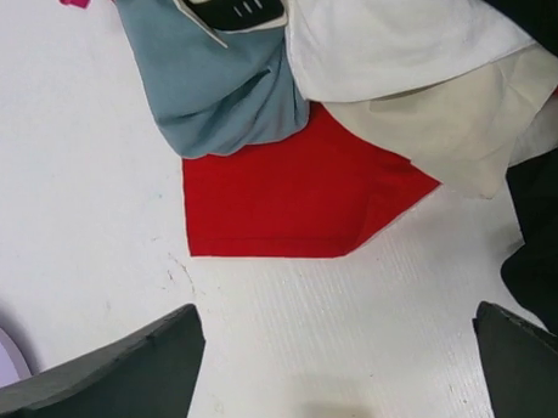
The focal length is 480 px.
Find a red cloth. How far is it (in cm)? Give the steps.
Pixel: (311, 195)
Edge pixels: (282, 141), (330, 257)
Apparent size = √((330 − 282)² + (257 − 141)²) = 126 px
Physical size ≈ 9.3 cm
Distance from the camera = focal length × physical size / apparent size = 480 × 9.3 / 126 = 35.4 cm
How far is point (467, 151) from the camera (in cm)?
21.7
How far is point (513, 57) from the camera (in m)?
0.214
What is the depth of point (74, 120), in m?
0.421
